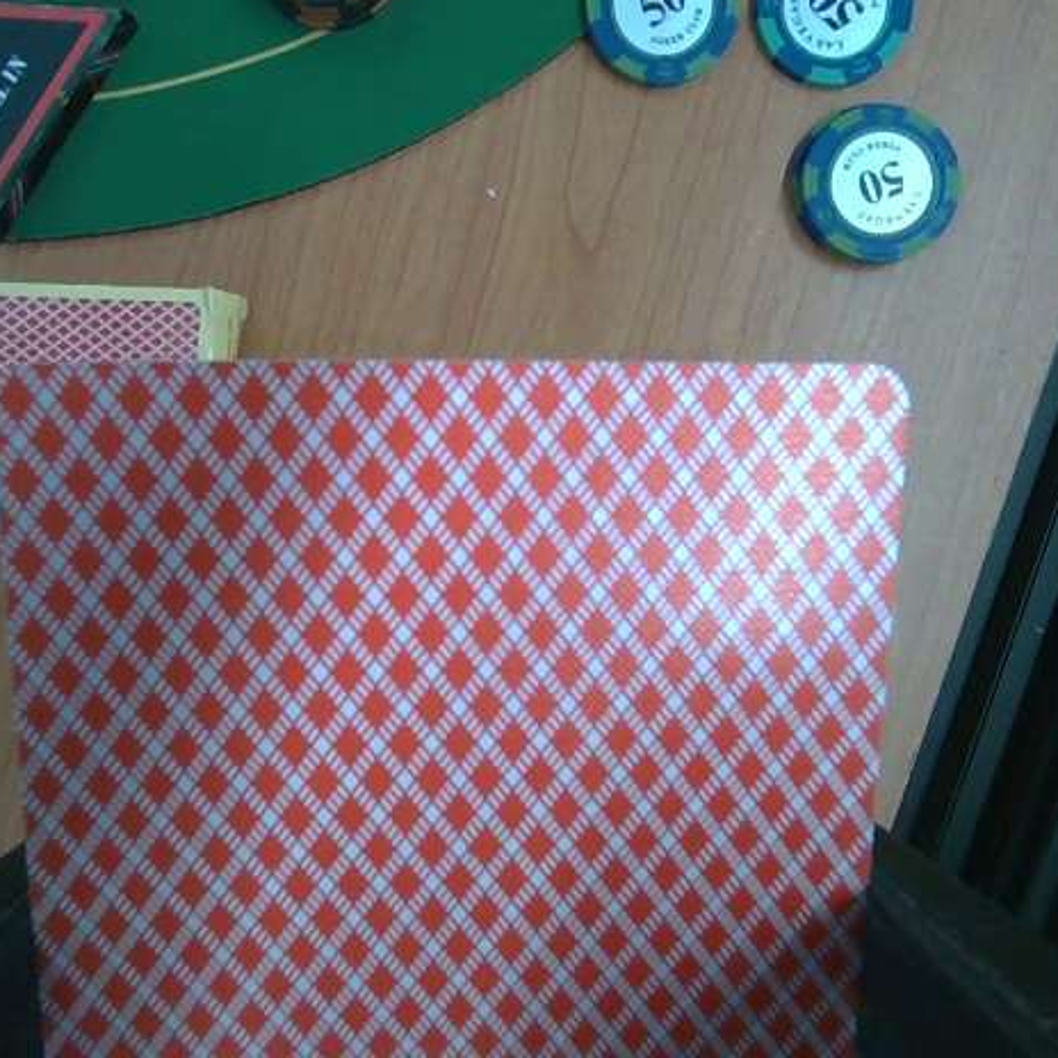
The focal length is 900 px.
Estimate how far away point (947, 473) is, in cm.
23.4
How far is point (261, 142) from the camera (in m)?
0.234
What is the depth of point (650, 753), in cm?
6.5
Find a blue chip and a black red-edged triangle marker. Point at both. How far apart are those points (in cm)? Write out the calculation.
Blue chip: pixel (660, 19), depth ≈ 22.7 cm
Black red-edged triangle marker: pixel (1, 76), depth ≈ 22.4 cm
Offset across the image ≈ 16.9 cm
Depth offset = 22.7 - 22.4 = 0.3 cm
Straight-line distance = sqrt(offset across the image^2 + depth offset^2) = sqrt(16.9^2 + 0.3^2) = 16.9 cm
